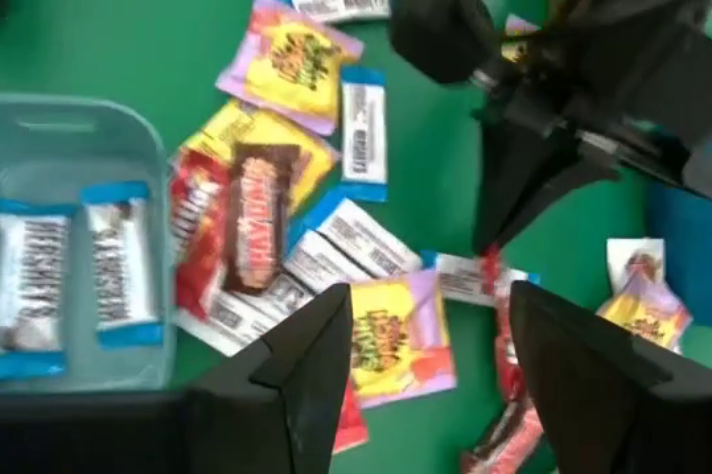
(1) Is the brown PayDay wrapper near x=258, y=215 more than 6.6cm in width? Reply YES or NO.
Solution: NO.
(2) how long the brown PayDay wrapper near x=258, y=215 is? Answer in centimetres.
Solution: 9.3cm.
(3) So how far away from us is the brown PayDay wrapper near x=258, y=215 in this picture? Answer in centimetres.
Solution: 24.5cm.
